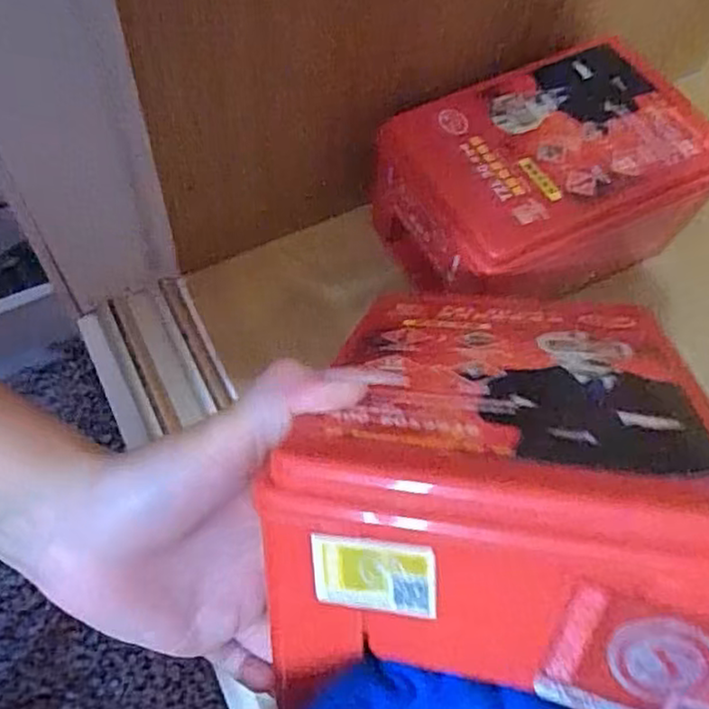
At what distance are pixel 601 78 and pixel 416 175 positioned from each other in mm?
145

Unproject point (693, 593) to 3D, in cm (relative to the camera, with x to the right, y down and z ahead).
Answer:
(7.9, 5.7, 17.8)

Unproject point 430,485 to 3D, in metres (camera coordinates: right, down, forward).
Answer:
(0.019, 0.035, 0.190)

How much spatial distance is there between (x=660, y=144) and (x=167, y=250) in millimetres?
331

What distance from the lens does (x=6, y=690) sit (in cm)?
46.8

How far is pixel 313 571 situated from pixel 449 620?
0.130 ft

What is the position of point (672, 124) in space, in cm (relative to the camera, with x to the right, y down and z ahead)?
(20.0, -14.8, 47.6)

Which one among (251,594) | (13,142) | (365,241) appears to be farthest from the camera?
(365,241)

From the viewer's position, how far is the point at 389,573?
7.74 inches

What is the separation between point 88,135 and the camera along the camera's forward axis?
402 millimetres

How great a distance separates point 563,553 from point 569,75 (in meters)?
0.399

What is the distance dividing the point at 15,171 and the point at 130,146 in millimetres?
76

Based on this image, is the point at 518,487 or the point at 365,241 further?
the point at 365,241

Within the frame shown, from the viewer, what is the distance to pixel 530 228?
434mm

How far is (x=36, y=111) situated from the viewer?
1.248 feet

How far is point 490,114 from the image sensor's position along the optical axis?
0.466m

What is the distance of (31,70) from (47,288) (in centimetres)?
20.3

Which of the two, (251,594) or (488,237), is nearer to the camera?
(251,594)

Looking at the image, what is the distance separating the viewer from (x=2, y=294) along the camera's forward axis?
1.645ft

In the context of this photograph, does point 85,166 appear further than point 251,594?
Yes

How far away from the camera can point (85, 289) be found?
488 mm

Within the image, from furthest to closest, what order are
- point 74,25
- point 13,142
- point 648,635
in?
point 13,142, point 74,25, point 648,635

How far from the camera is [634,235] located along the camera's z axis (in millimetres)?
481
